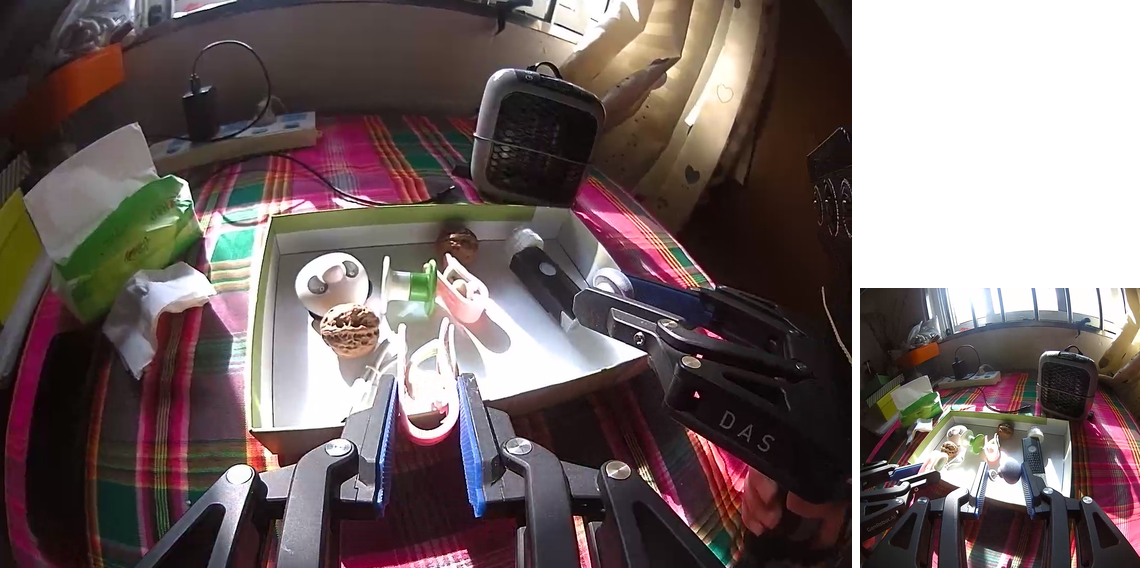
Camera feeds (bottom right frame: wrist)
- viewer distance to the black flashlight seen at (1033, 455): 17.4 cm.
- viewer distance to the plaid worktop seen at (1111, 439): 19.2 cm.
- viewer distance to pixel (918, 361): 46.2 cm.
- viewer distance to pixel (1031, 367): 51.1 cm.
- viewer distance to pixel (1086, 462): 17.2 cm.
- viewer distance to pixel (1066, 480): 14.6 cm.
